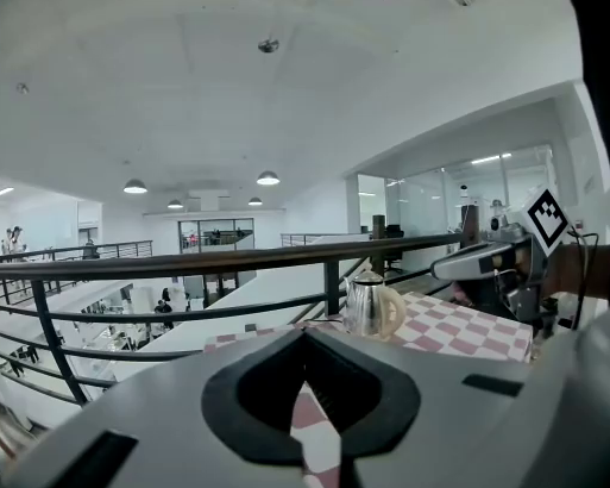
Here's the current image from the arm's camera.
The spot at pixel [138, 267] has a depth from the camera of 49cm.
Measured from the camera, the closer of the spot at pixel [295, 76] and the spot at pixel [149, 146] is the spot at pixel [295, 76].
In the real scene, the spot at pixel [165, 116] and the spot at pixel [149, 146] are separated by 127cm, point to point.
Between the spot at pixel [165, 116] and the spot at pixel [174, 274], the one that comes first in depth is the spot at pixel [174, 274].
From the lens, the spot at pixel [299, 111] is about 314cm away.
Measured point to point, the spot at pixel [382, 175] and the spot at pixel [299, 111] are 243cm apart.
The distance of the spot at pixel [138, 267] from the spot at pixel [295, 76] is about 339cm.
